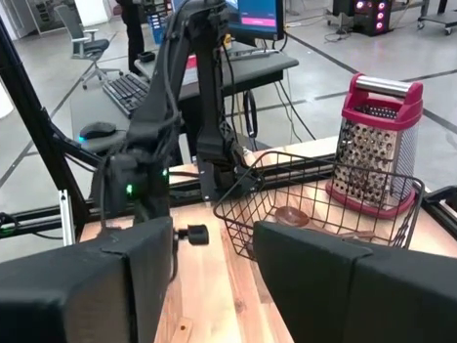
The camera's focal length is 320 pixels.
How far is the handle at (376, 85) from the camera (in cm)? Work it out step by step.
Real size ≈ 8.6 cm
Endpoints: (355, 82), (408, 91)
Apparent size = sqrt((408 - 355)^2 + (91 - 82)^2) = 54 px
Depth = focal length * real size / apparent size = 320 * 8.6 / 54 = 51.0 cm
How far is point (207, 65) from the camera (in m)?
0.602
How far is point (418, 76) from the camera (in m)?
3.284
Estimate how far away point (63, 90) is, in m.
4.268
